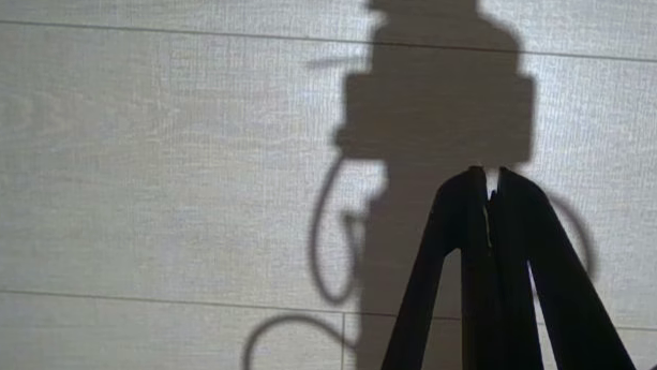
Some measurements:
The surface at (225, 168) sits 51.8 cm from the camera.
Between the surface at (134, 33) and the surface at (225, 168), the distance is 11.0 cm.
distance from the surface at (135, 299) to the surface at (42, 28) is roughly 20.3 cm
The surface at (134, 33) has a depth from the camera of 51.1 cm.
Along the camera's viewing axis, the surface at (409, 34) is 48.4 cm out.
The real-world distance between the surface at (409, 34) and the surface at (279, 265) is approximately 19.1 cm.
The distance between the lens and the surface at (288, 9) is 49.3 cm.
